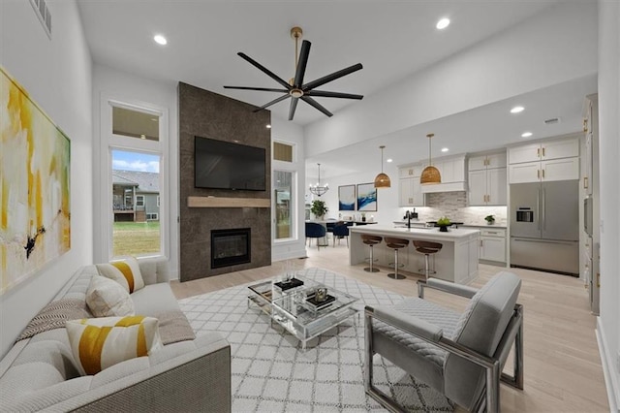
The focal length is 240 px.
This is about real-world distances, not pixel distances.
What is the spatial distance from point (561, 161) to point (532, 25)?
3178 mm

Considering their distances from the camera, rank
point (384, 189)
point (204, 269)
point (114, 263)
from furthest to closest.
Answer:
point (384, 189) → point (204, 269) → point (114, 263)

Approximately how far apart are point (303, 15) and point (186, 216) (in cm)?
340

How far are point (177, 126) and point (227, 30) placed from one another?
1930mm

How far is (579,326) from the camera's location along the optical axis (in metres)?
2.52

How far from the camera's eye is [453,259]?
3.90 meters

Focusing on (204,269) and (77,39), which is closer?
(77,39)

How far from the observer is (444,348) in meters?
1.15

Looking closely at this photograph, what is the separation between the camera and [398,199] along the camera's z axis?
741 centimetres

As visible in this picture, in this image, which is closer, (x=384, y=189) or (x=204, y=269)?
(x=204, y=269)

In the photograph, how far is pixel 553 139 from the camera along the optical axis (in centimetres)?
455

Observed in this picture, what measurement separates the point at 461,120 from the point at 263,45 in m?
2.96

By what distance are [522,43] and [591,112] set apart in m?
1.12

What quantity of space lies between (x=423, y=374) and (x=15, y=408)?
5.41ft

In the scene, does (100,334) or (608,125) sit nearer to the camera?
(100,334)

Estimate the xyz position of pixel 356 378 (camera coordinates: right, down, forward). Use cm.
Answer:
(34, 127, 177)

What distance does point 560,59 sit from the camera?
8.00 ft

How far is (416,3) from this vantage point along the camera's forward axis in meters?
2.44

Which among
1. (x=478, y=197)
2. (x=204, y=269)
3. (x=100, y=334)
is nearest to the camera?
(x=100, y=334)

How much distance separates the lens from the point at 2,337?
0.98 m

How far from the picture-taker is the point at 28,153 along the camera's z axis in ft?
4.07

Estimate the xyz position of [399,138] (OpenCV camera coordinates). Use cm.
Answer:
(164, -125, 438)

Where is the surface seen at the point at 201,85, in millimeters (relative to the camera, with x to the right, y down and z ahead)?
(-1878, -2079, 4113)
